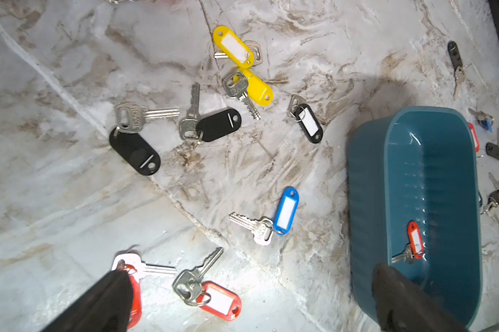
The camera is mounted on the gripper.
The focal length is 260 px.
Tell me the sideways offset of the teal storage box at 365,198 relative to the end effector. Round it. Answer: right: 12 centimeters
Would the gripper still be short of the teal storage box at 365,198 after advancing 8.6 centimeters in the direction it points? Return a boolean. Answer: true
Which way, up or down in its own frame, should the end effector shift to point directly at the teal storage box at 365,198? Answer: down
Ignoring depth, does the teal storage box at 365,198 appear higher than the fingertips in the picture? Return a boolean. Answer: true
